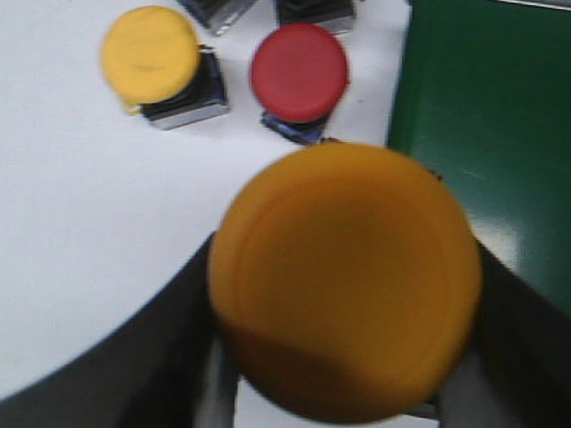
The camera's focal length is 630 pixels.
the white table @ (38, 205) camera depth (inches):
12.0
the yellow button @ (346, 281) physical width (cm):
3.9
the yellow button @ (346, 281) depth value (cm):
9.0
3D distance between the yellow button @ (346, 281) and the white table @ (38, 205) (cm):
26.0
